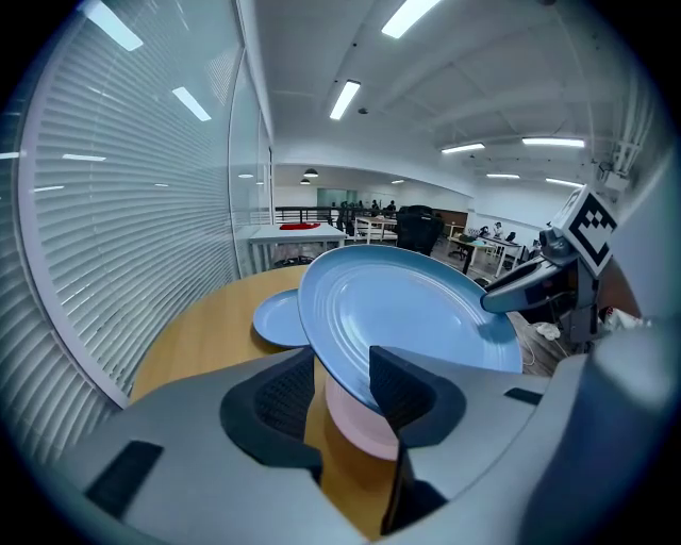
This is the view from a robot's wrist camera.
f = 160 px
By my estimate, the surface at 273,299 is 19.7 inches from the camera.
By my estimate, the surface at 238,208 is 46.6 inches from the camera.
By my estimate, the surface at 327,233 is 67.9 inches from the camera.
By my estimate, the surface at 250,262 is 61.7 inches from the camera.
